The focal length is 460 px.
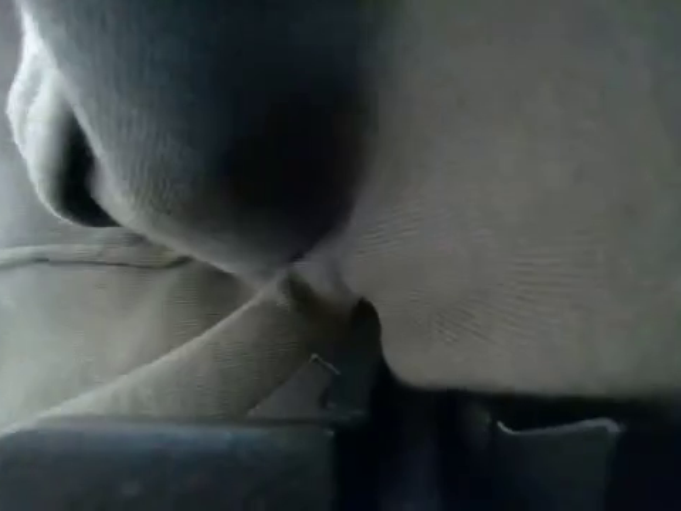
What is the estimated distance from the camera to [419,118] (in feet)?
0.232

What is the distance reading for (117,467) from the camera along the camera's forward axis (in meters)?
0.035

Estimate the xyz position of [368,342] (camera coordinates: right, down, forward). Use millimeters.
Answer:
(5, 16, 82)

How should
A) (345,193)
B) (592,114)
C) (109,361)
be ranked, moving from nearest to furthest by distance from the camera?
(592,114)
(345,193)
(109,361)

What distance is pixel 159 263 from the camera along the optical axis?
0.462ft

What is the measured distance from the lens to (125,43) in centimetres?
6.3

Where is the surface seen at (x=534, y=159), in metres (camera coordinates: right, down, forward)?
(0.027, -0.013, 0.062)

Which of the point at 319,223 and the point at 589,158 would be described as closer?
the point at 589,158

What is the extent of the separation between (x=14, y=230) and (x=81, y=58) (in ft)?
0.383

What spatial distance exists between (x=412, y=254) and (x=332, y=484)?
4.5 centimetres

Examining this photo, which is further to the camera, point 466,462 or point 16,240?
point 16,240

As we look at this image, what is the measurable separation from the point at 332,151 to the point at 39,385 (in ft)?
0.383

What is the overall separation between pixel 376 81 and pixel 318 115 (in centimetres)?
1.2

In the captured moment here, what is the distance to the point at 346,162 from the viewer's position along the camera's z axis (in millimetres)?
83

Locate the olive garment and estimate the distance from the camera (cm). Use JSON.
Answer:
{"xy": [314, 320], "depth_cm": 10.8}

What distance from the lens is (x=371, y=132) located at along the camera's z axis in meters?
0.078

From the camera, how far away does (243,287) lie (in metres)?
0.132

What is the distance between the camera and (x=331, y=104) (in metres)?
0.078
